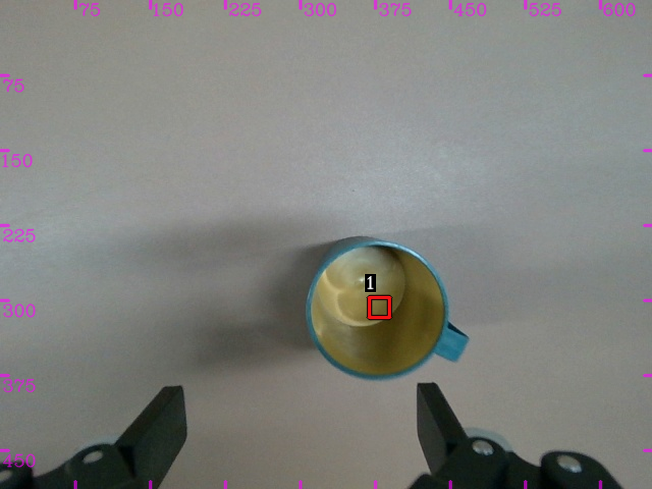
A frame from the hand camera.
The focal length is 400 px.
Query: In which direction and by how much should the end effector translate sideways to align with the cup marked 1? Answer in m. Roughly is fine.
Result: right 0.05 metres
